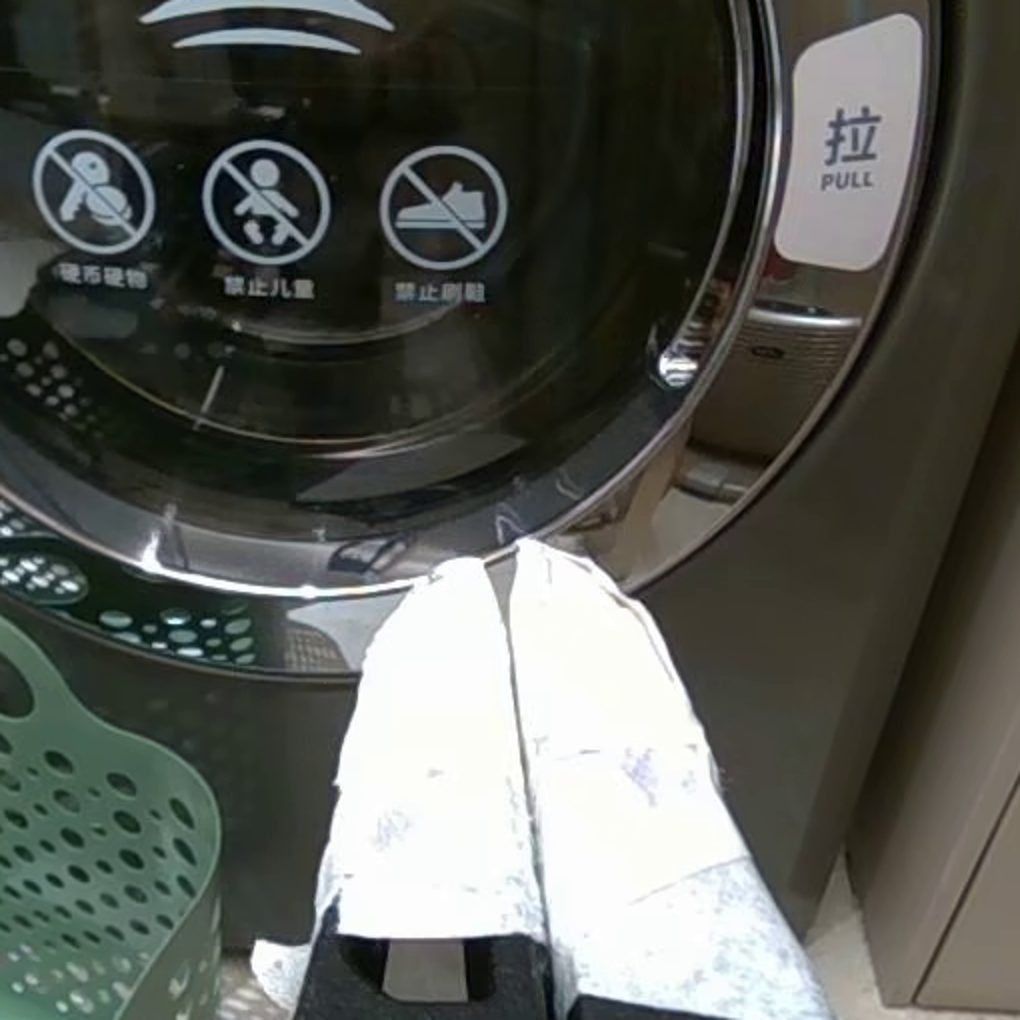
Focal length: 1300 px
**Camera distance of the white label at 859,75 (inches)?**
It's 19.3 in away.

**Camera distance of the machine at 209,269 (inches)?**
It's 22.5 in away.

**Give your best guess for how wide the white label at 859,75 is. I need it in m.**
Close to 0.049 m.

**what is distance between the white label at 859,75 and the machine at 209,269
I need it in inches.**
I get 10.8 in.

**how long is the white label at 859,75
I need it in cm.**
I'd guess 9.4 cm.

